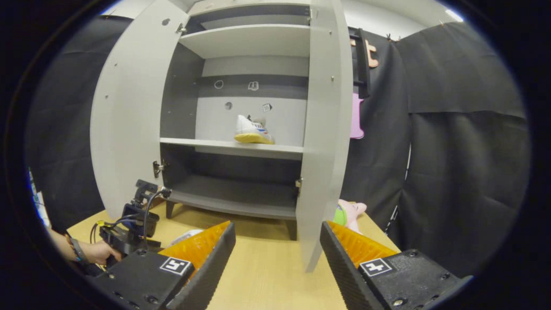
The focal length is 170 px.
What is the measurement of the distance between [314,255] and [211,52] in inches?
34.50

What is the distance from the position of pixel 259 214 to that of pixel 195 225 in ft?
0.886

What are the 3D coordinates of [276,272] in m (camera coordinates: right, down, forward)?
(0.002, 0.336, 0.330)

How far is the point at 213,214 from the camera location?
1.951 feet

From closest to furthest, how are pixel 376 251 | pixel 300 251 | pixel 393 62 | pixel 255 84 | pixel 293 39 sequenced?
pixel 376 251
pixel 300 251
pixel 293 39
pixel 255 84
pixel 393 62

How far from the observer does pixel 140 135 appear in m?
0.366

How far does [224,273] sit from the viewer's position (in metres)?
0.308

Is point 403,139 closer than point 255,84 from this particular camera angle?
No

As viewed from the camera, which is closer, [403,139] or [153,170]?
[153,170]

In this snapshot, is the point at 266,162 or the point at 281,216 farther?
the point at 266,162

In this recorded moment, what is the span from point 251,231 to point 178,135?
0.490 m

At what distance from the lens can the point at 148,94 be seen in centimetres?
36.9

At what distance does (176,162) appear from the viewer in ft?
1.866

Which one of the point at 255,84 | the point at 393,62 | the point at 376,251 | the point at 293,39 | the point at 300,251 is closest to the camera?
the point at 376,251

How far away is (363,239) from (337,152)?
11.0 centimetres

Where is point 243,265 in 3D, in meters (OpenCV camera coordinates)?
(-0.085, 0.328, 0.345)

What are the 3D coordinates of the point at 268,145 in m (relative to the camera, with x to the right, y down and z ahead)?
(-0.018, -0.028, 0.432)

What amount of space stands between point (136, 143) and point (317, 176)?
474 mm

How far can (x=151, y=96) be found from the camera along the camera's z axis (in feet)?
1.257

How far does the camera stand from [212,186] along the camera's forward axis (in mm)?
600

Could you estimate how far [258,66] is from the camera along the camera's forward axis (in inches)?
25.83

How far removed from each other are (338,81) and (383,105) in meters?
0.959

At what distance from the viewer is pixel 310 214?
0.266 metres
